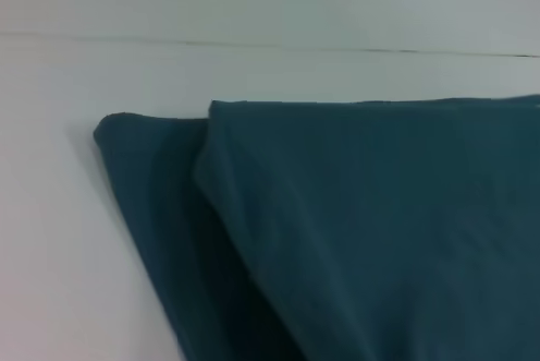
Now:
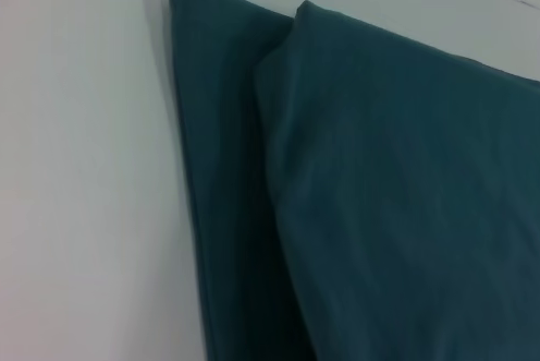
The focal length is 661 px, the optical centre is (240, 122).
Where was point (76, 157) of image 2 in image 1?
[4, 332]
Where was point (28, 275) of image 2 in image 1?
out of view
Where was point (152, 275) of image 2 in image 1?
out of view
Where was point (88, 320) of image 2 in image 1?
out of view
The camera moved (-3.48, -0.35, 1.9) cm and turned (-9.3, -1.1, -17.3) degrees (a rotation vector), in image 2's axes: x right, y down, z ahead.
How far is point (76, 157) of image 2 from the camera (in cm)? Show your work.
Match in image 1: (4, 332)
Lens distortion: small
Corrected for the turn = (4, 332) rotated by (9.3, 1.1, 17.3) degrees = (-10, 145)
Disparity in x = -10 − 76 = -86 px
Pixels from centre = -10 − 240 = -250 px
Depth = (focal length × move right − pixels from centre × move ahead) / disparity = (661 × (-3.48) − (-250) × 1.9) / (-86) = (-2300.28 − (-475)) / (-86) = -1825.28 / (-86) = 21.2 cm
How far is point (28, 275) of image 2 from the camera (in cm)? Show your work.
Match in image 1: out of view, so can't triangulate
Depth ≈ 18.9 cm
